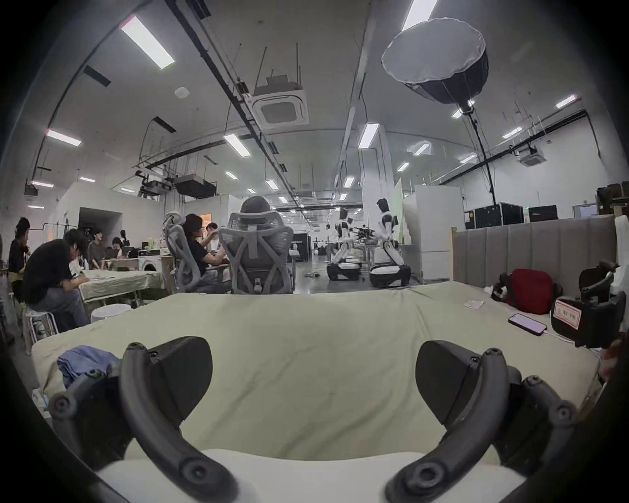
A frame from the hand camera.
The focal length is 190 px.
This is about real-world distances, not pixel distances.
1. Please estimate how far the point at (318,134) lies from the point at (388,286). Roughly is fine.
Approx. 567 cm.
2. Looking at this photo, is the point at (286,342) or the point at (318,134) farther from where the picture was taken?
The point at (318,134).
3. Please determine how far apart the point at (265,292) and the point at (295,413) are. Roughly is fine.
Approx. 113 cm.
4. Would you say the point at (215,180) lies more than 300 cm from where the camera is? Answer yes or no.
Yes.
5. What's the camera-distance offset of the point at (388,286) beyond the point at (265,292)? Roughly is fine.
Approx. 159 cm.
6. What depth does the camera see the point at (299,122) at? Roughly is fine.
Approx. 310 cm.
